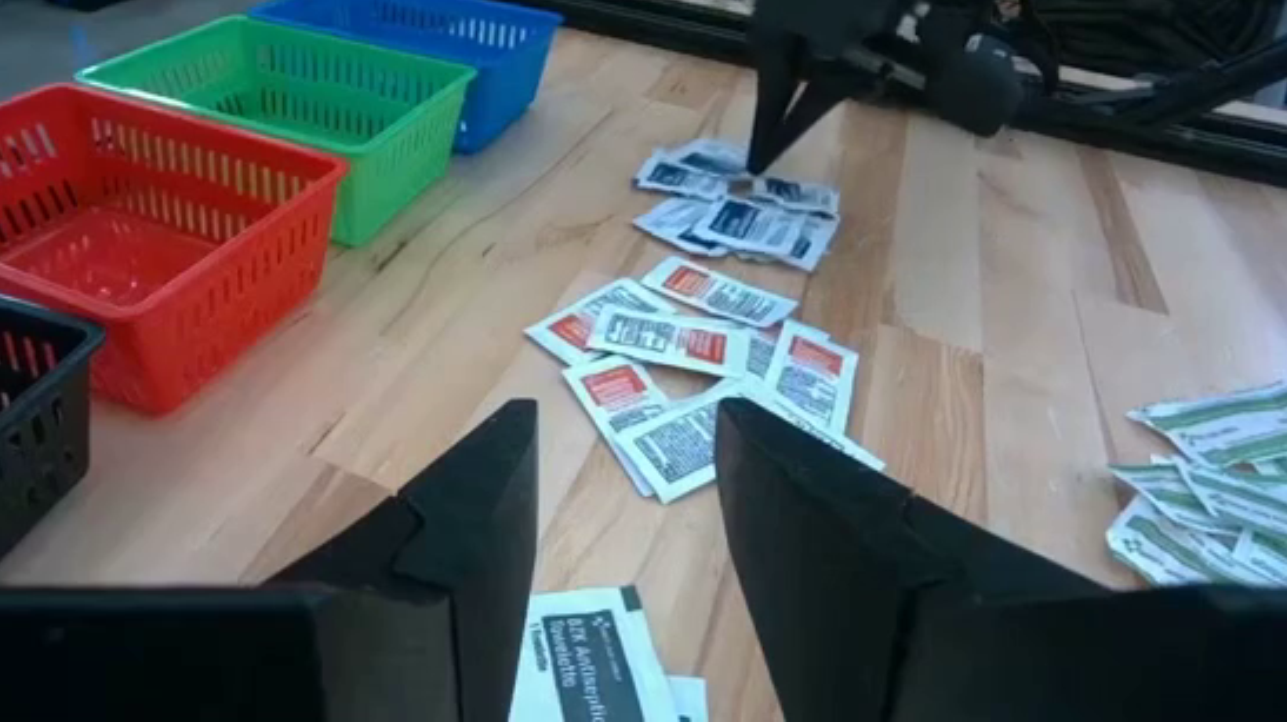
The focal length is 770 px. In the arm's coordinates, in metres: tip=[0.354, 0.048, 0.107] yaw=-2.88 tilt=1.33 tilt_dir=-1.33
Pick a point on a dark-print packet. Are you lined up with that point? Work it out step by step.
Dark-print packet: at (594, 664)
Where the gripper would land if lowered vertically: below the picture
Error right in the picture ≈ 0.004 m
Error up in the picture ≈ 0.033 m
Picture right, in the arm's axes = (cos(yaw), sin(yaw)) = (cos(-2.88), sin(-2.88)) = (-0.966, -0.259)
Picture up, in the arm's axes = (-sin(yaw), cos(yaw)) = (0.259, -0.966)
Move = error right × picture right + error up × picture up = 0.004 × (-0.966, -0.259) + 0.033 × (0.259, -0.966) = (0.005, -0.033) m
Target = tip + move = (0.354, 0.048) + (0.005, -0.033) = (0.359, 0.015) m
Distance to move = √(0.005² + (-0.033)²) = 0.033 m
Lined up (within 0.02 m)? 0.033 ≥ 0.02, so no
